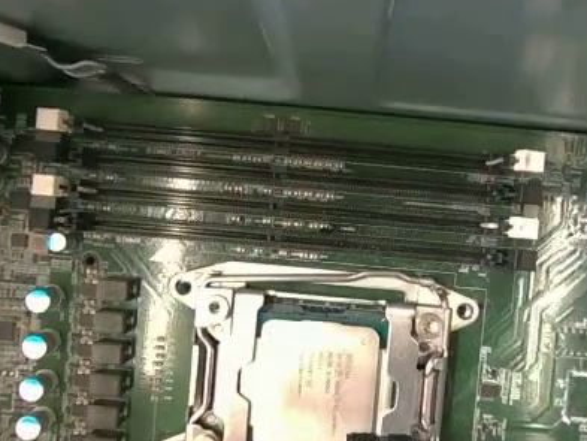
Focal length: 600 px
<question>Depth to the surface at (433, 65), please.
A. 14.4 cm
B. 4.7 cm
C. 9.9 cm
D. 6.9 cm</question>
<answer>A.</answer>
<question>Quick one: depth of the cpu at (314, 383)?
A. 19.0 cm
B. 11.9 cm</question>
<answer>A.</answer>
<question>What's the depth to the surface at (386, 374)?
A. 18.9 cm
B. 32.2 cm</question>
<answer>A.</answer>
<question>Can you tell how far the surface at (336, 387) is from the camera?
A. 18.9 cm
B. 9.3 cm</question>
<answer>A.</answer>
